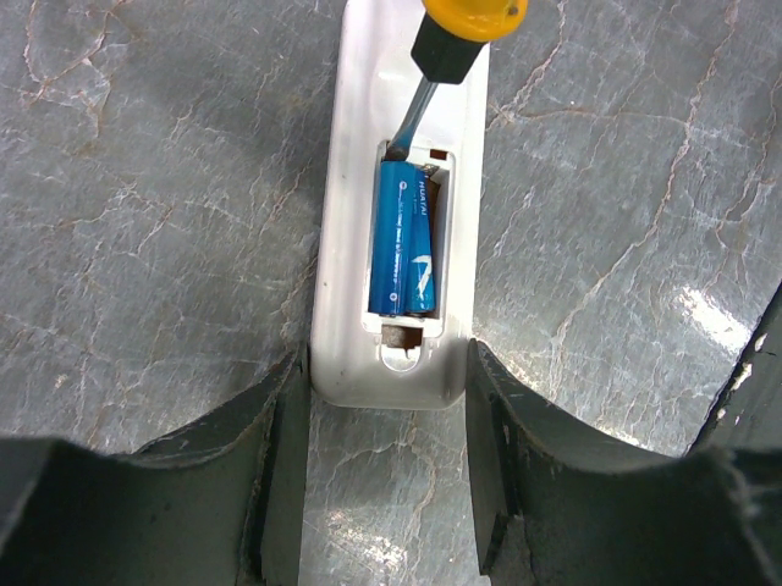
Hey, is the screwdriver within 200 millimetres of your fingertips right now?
yes
